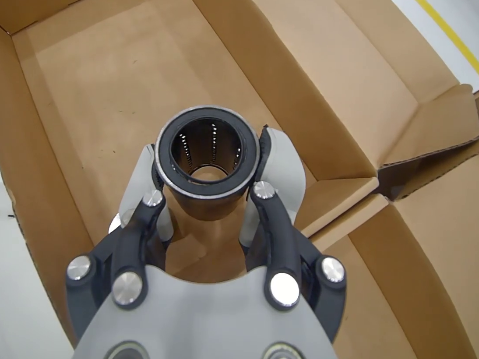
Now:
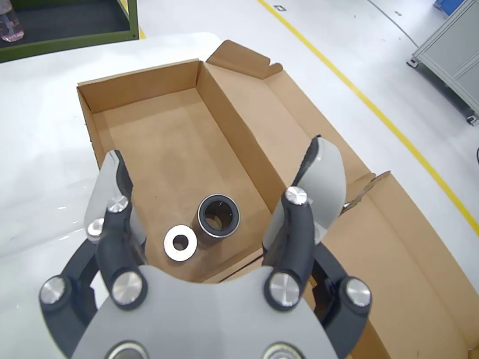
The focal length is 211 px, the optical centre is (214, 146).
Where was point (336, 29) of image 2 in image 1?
out of view
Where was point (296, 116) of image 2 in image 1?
[341, 0]
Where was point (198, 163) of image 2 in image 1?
[180, 89]
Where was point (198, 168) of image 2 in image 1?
[179, 98]
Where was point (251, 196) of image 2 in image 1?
hidden
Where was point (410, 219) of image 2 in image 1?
out of view
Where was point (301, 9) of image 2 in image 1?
out of view
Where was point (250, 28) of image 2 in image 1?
out of view
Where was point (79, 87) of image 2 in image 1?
out of view
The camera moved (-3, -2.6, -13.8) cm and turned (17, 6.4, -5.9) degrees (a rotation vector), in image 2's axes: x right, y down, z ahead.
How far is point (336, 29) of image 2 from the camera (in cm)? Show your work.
Match in image 1: out of view, so can't triangulate
Depth by eye: about 220.1 cm
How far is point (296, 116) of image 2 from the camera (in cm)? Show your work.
Match in image 1: (341, 0)
Lens distortion: too large to triangulate
Depth by eye: about 47.7 cm
